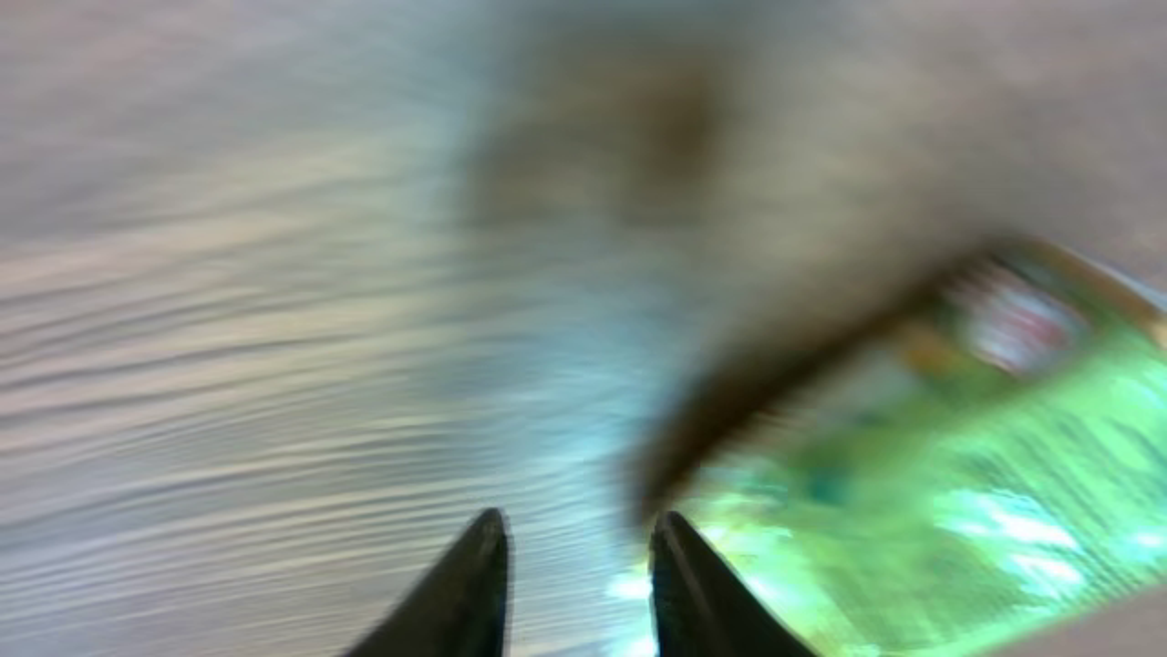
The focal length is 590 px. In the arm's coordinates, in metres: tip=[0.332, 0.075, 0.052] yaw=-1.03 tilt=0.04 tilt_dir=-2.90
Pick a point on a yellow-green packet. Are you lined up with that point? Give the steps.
Yellow-green packet: pixel (930, 510)
Going straight down, the gripper lands at: (581, 363)
Error right in the picture ~ 0.068 m
Error up in the picture ~ -0.009 m
Picture right, in the arm's axes = (cos(yaw), sin(yaw)) = (cos(-1.03), sin(-1.03)) = (0.515, -0.857)
Picture up, in the arm's axes = (-sin(yaw), cos(yaw)) = (0.857, 0.515)
Move = error right * picture right + error up * picture up = 0.068 * (0.515, -0.857) + (-0.009) * (0.857, 0.515) = (0.027, -0.063) m
New position = tip + move = (0.332, 0.075) + (0.027, -0.063) = (0.359, 0.012) m
Distance to move = sqrt(0.027**2 + (-0.063)**2) = 0.069 m
Lined up (within 0.02 m)? 0.069 >= 0.02, so no
